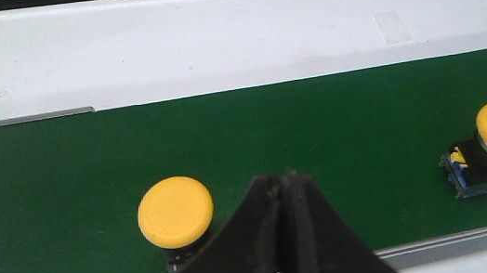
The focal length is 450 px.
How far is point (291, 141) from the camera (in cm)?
34.7
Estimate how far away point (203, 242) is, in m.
0.261
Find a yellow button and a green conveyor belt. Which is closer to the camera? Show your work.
Yellow button: pixel (175, 212), depth ~ 24.5 cm
Green conveyor belt: pixel (66, 181), depth ~ 32.3 cm
Depths: 24.5 < 32.3
Closer: yellow button
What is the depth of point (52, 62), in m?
0.462
